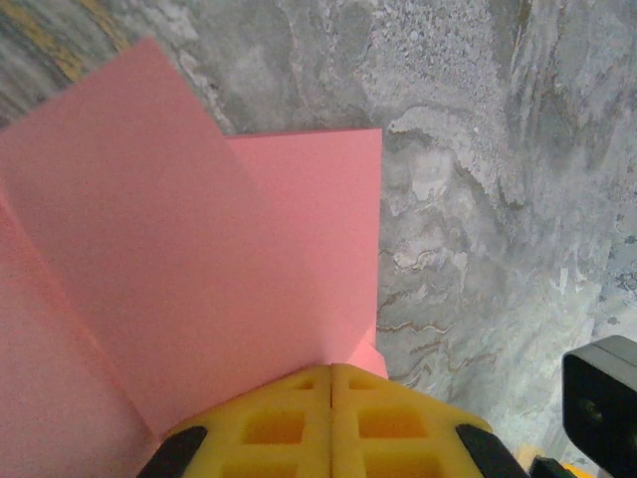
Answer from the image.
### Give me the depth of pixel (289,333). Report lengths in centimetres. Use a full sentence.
Measured from the camera, pixel (289,333) is 8.1 cm away.

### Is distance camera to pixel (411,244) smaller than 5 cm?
no

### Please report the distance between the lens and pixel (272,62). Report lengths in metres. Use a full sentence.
Relative to the camera, pixel (272,62) sits at a depth of 0.069 m.

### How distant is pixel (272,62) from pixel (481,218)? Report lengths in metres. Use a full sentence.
distance from pixel (481,218) to pixel (272,62) is roughly 0.111 m

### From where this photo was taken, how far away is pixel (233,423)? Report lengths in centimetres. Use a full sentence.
From the lens, pixel (233,423) is about 6.5 cm away.

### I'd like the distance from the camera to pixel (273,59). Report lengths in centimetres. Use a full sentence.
From where the picture was taken, pixel (273,59) is about 6.9 cm away.

